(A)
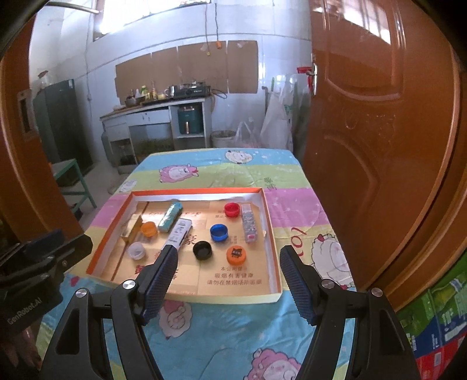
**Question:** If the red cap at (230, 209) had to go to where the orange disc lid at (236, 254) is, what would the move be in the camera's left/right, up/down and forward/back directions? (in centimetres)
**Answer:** 0.7 to the right, then 6.2 down, then 9.7 back

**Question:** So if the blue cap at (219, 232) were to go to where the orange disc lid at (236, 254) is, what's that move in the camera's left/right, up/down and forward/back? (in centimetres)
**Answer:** 2.7 to the right, then 2.5 down, then 4.1 back

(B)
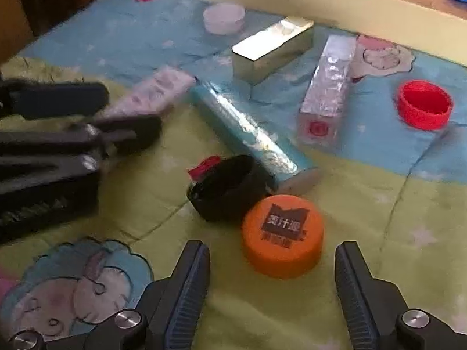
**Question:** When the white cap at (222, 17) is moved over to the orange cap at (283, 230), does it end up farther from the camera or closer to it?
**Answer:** closer

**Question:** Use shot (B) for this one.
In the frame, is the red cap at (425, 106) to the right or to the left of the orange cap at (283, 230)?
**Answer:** right

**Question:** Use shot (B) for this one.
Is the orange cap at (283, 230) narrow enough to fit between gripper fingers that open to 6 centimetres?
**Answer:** Yep

